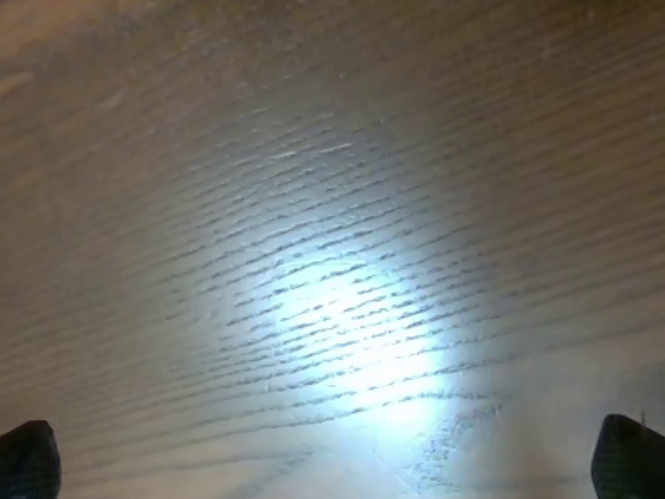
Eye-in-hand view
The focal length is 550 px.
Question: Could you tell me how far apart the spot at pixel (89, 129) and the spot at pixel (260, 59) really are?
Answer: 6.5 cm

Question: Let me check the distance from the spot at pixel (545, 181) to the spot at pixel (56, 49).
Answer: 16.8 cm

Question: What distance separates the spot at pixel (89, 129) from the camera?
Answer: 18.7 cm

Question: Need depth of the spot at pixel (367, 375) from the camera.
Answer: 21.9 cm

